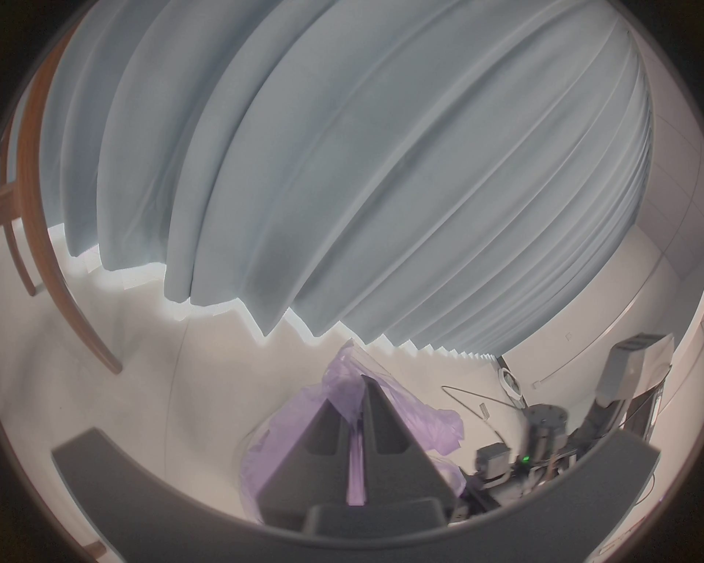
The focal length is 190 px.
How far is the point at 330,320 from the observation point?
1.780 feet

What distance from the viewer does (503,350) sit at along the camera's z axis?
5.800ft

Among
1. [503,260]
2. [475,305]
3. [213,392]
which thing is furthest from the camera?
[475,305]

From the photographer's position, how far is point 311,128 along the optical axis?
9.73 inches

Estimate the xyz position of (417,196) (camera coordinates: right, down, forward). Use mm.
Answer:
(136, -181, 367)

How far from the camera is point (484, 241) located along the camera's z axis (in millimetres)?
451

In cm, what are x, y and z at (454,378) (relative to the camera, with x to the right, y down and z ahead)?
(62.0, 58.5, 99.5)

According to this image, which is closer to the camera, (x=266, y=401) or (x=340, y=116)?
(x=340, y=116)

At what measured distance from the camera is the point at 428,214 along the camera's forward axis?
1.211 ft

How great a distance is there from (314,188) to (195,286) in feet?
1.074

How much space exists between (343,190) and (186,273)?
1.133ft

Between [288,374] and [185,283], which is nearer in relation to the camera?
[185,283]

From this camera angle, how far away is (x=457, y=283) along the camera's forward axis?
61.8cm

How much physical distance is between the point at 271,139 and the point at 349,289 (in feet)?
1.200

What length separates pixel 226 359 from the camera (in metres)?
0.387

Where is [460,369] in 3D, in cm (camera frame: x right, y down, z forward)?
(74.4, 59.9, 112.9)

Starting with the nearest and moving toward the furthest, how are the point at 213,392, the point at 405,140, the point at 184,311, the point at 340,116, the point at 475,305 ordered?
1. the point at 405,140
2. the point at 340,116
3. the point at 213,392
4. the point at 184,311
5. the point at 475,305

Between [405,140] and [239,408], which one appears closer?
[405,140]

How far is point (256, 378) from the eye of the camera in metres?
0.407

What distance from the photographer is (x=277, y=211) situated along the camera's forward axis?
0.348m

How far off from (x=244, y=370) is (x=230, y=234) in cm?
31.8

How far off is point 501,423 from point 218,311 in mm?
1860

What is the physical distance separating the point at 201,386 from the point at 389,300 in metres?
0.555
